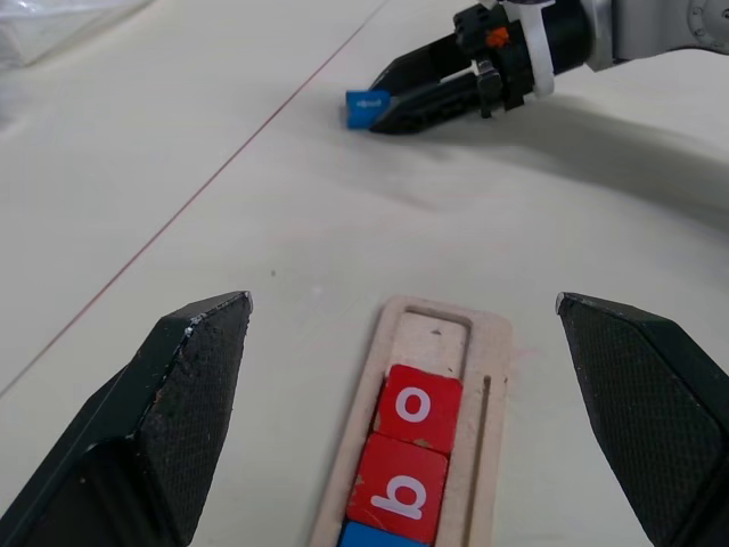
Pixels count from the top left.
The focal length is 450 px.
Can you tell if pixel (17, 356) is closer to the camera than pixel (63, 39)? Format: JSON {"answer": true}
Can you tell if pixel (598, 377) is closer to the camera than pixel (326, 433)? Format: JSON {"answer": true}
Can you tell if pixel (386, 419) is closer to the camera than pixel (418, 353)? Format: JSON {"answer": true}
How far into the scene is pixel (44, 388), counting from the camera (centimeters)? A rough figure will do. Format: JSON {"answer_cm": 18}
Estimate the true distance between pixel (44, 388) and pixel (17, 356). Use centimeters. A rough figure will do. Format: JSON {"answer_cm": 2}
